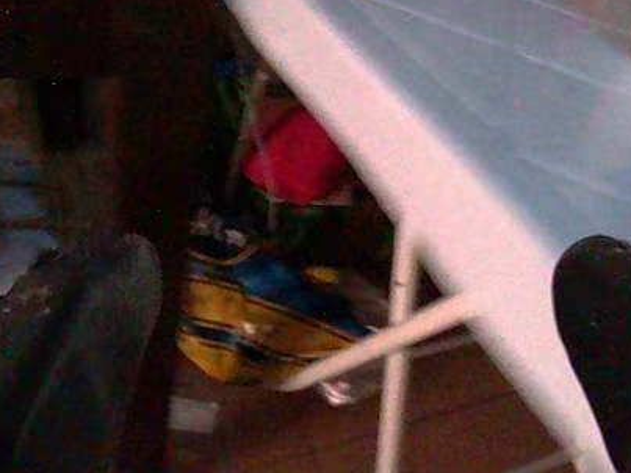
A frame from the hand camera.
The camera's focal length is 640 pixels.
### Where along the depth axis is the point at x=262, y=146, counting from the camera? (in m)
0.886 m from the camera.

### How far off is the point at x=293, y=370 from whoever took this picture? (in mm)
837 mm.

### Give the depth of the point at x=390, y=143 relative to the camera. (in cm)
24.3 cm or so.

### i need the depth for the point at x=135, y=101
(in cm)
Around 39.6 cm.

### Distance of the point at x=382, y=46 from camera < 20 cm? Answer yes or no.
no

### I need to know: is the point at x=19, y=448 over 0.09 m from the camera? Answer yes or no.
no

